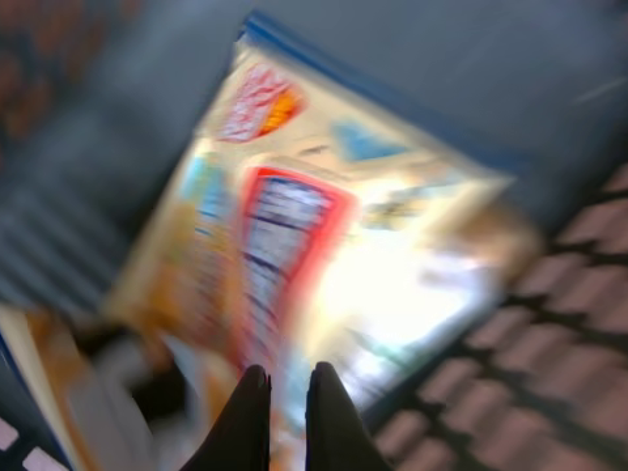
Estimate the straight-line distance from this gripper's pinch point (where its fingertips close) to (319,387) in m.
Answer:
0.020

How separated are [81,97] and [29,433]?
171mm

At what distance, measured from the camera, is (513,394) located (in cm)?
18.9

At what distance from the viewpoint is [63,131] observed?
0.666ft

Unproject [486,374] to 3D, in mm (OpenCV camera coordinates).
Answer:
(81, 66, 207)

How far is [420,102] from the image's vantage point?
23.5 centimetres

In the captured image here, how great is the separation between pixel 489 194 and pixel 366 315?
0.108 metres

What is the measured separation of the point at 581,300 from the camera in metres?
0.198

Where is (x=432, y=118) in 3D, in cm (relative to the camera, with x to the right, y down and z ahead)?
(6.4, -6.4, 23.7)

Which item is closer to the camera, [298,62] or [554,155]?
[298,62]

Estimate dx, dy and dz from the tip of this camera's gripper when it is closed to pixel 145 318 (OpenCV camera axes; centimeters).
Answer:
(-7.9, 0.9, 11.8)

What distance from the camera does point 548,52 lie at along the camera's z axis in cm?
23.9

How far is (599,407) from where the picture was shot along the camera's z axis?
0.160m

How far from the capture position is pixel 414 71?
0.232 m

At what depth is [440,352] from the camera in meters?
0.238

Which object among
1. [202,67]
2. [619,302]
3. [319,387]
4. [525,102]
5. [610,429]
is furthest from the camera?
[525,102]

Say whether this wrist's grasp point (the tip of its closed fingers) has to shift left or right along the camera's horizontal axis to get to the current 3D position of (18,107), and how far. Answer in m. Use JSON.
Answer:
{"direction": "left", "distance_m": 0.120}

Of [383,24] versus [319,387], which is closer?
[319,387]

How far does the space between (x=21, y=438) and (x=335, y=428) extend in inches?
8.25

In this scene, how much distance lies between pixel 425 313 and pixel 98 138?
7.19 inches

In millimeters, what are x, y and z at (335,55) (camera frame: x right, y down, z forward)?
(11, -95, 225)

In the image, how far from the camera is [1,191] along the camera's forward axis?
0.651ft

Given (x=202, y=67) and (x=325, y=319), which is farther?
(x=202, y=67)

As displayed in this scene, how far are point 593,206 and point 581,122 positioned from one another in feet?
0.158

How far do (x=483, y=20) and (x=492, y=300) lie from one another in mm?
150

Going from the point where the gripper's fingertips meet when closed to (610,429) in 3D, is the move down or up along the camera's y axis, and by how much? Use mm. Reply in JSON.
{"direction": "down", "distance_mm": 33}

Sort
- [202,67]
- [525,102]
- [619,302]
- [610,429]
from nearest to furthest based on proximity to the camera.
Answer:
[610,429]
[619,302]
[202,67]
[525,102]
